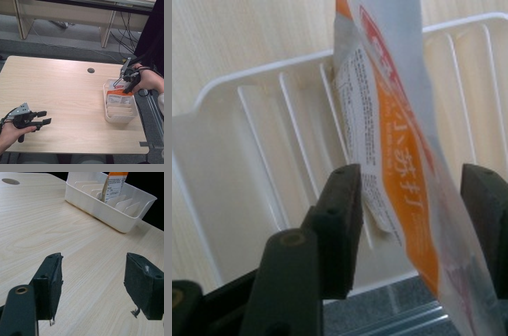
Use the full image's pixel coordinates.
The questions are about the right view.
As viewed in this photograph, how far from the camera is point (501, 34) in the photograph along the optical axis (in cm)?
20.0

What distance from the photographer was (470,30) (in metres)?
0.21

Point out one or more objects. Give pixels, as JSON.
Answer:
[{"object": "packet", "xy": [395, 140]}]

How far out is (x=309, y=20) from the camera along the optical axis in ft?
0.79

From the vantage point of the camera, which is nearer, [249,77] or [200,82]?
[249,77]

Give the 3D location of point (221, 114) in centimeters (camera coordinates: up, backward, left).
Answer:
(4.1, -24.8, 8.9)

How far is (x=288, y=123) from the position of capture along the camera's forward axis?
0.828 feet

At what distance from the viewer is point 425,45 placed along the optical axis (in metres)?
0.23

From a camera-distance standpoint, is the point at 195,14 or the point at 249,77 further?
the point at 195,14

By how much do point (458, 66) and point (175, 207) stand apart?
259 millimetres

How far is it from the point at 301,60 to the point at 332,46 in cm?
6.0

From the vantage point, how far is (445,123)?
253 mm

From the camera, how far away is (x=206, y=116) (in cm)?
20.5

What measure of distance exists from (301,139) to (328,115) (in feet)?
0.09

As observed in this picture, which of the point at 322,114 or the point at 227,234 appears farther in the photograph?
the point at 322,114

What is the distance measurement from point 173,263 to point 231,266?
0.12 metres

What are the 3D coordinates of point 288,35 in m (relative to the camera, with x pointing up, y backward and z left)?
(0.102, -0.242, 0.038)

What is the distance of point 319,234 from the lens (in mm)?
76
